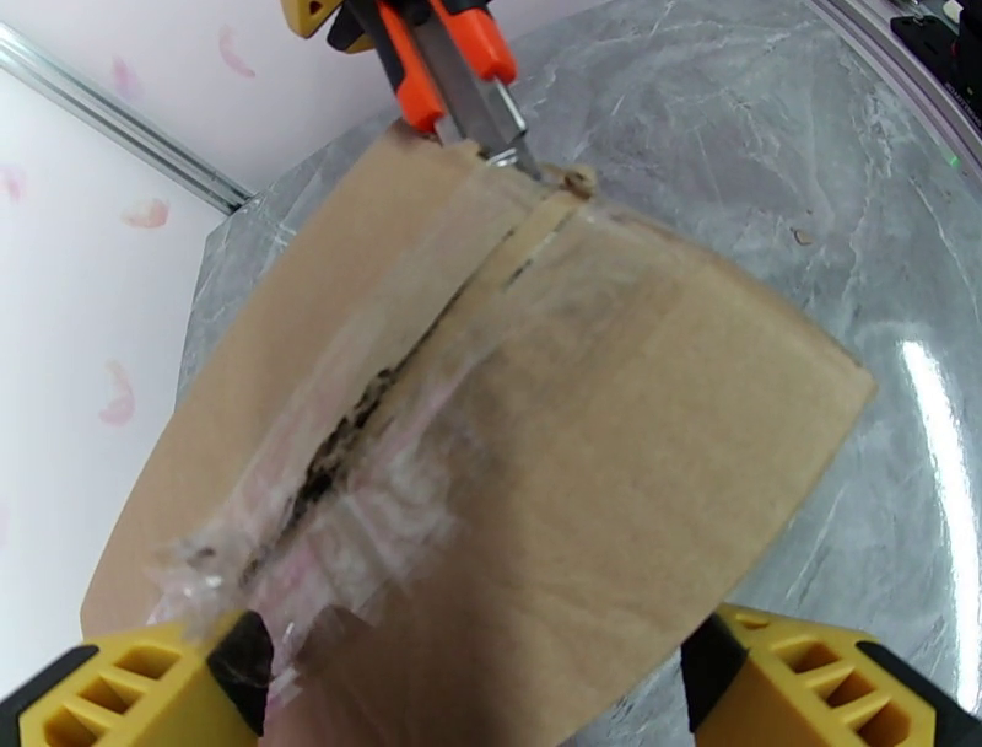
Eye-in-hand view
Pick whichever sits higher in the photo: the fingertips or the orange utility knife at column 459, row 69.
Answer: the orange utility knife at column 459, row 69
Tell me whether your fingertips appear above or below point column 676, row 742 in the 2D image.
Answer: above
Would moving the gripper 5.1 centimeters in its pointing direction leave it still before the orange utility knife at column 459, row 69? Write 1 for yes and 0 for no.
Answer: 1
